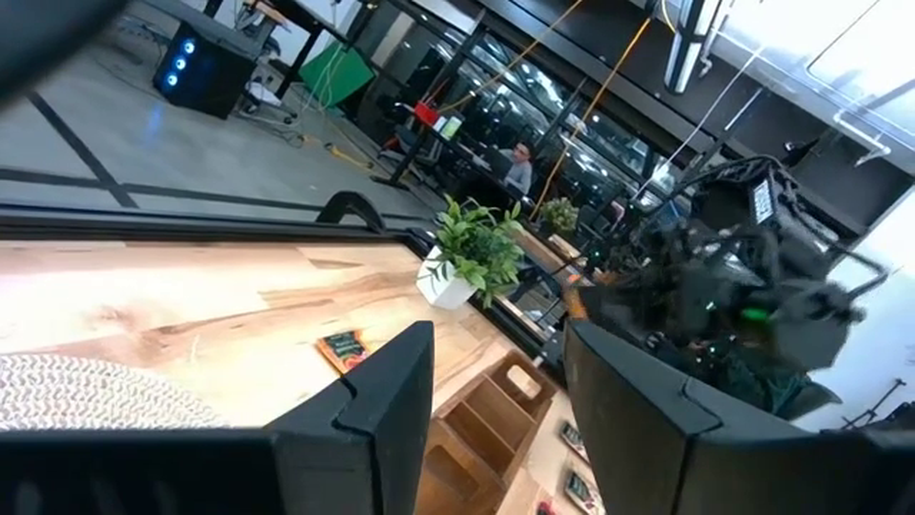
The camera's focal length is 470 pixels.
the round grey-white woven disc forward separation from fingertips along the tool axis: 0.100 m
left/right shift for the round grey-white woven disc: Left by 0.212 m
